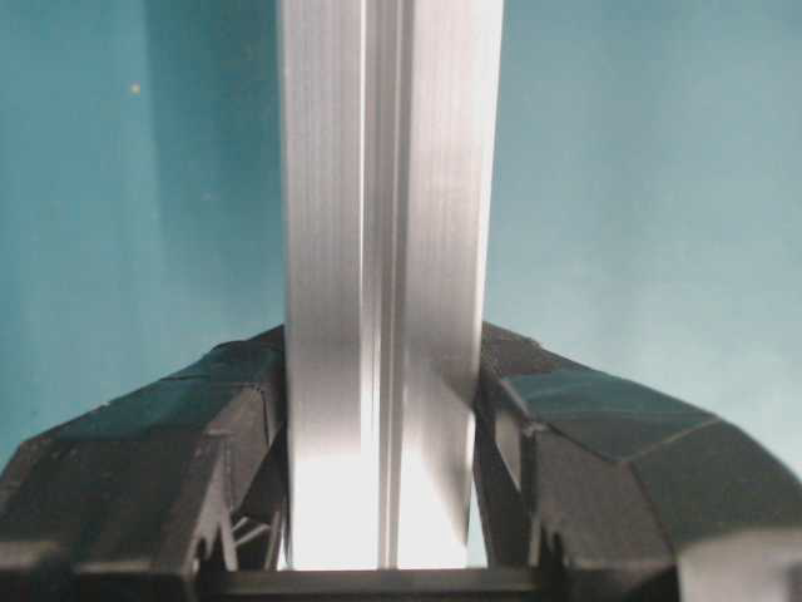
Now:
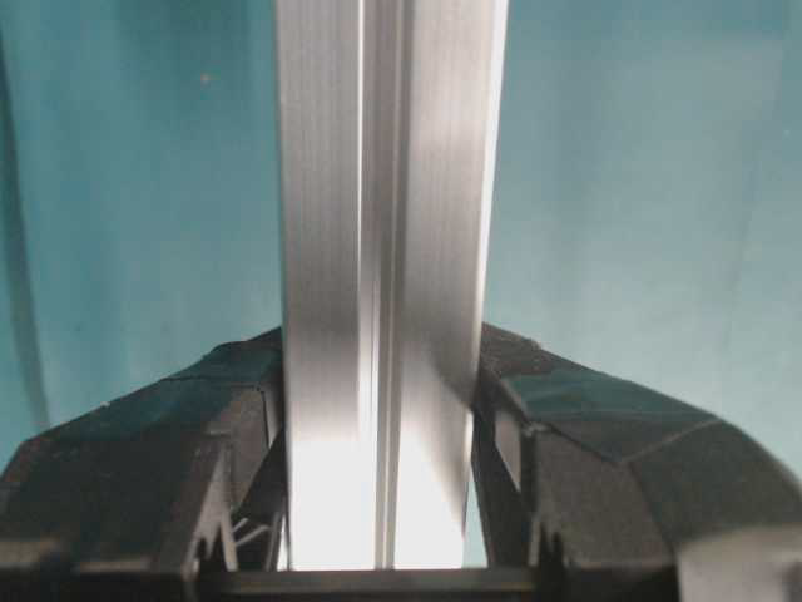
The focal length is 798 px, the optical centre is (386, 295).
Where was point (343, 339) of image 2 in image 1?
moved
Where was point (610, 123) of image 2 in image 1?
[665, 134]
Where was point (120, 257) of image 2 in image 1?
[27, 312]
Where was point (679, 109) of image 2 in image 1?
[756, 115]
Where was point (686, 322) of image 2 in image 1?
[759, 390]
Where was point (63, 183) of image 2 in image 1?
out of view
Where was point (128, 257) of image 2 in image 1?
[37, 312]
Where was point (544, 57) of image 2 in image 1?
[578, 46]
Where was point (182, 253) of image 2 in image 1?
[106, 307]
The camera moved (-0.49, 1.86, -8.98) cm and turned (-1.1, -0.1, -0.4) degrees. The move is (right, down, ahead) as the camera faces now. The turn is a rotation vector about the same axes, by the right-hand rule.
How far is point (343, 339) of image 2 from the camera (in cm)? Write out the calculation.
Same point in image 1: it moved, so can't triangulate
Estimated depth ≈ 12.1 cm
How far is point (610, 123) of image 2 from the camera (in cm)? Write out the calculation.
Same point in image 1: (665, 134)
Lens distortion: small
With the camera's turn undone = (665, 134) rotated by (1.1, 0.1, 0.4) degrees = (669, 120)
Disparity in x = 669 - 610 = 59 px
Pixels from centre = 669 - 386 = 283 px
Depth = (focal length · move right - pixels from centre · move ahead) / disparity = (798 · (-0.49) - 283 · (-8.98)) / 59 = (-391.02 - (-2541.34)) / 59 = 2150.32 / 59 = 36.4 cm
